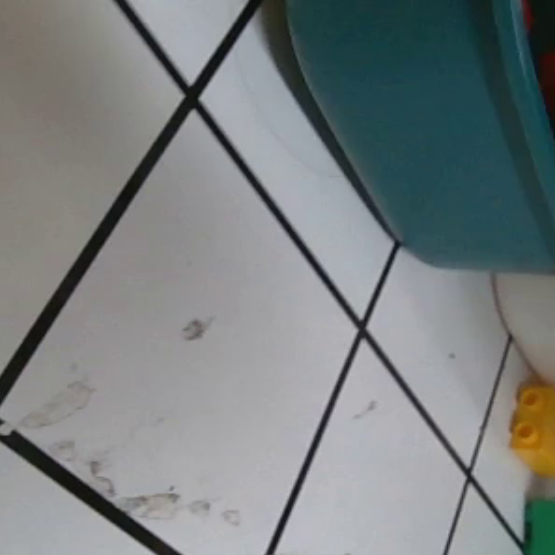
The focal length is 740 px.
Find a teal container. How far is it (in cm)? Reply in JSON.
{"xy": [404, 6], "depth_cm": 16.9}
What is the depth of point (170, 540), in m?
0.188
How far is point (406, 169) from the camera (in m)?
0.212
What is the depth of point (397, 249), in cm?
26.8
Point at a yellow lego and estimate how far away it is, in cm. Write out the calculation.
Location: (546, 423)
Endpoints: (536, 474), (553, 389)
Size in the image = sqrt((553 - 536)^2 + (474 - 389)^2) = 87 px
Actual size ≈ 4.2 cm
Depth = focal length * actual size / size in the image = 740 * 4.2 / 87 = 35.7 cm
